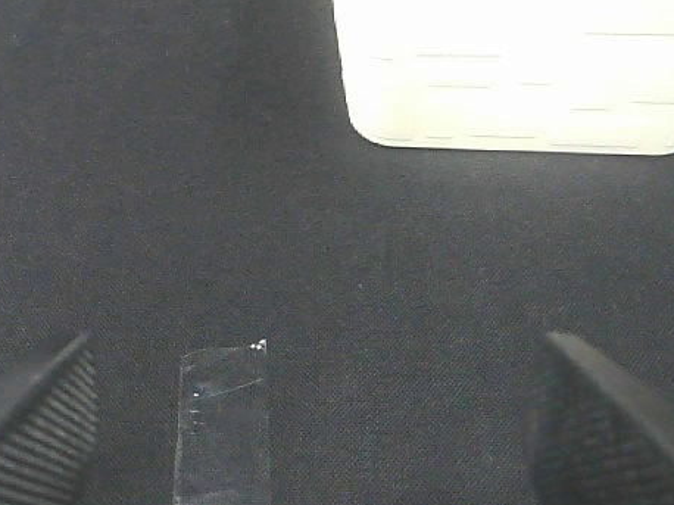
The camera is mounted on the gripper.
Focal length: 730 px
1. Depth comparison between the spot at pixel column 0, row 390 and the white bin located at column 517, row 31: which is farther?
the white bin located at column 517, row 31
2. Camera distance of the spot at pixel column 442, row 118, in centimetres?
~43.5 cm
3. Out of the spot at pixel column 486, row 399 and the spot at pixel column 106, row 127, which is closer in?
the spot at pixel column 486, row 399
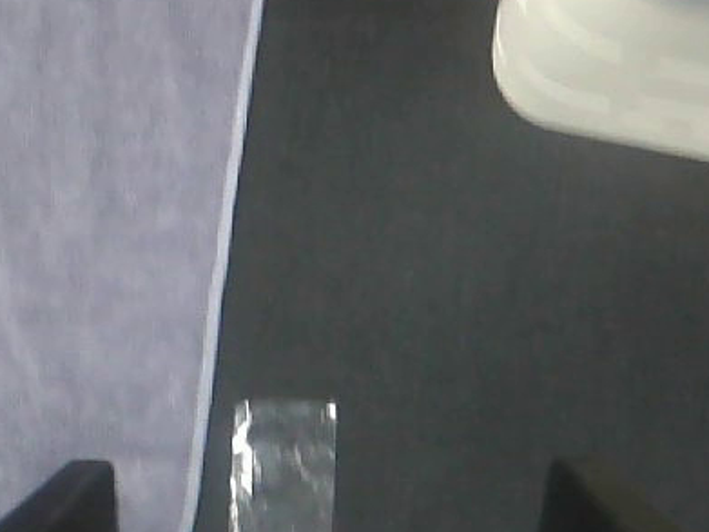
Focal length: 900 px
4. Camera distance of the spot at pixel column 330, row 511, in centimetres?
~38.5 cm
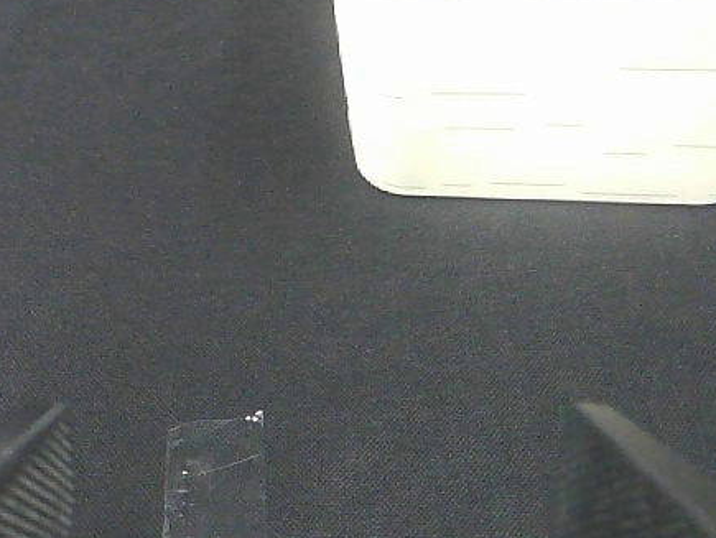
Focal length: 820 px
5. Camera distance of the spot at pixel column 139, row 387, in centimetres?
~39.0 cm
